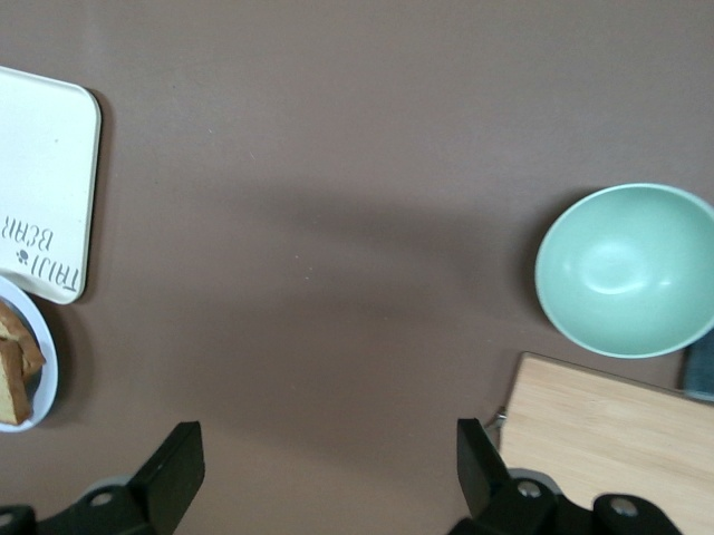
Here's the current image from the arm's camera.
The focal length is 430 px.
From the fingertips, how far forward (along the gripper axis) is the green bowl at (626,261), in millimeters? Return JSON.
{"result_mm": 202}
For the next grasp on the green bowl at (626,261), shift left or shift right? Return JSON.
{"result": "right"}
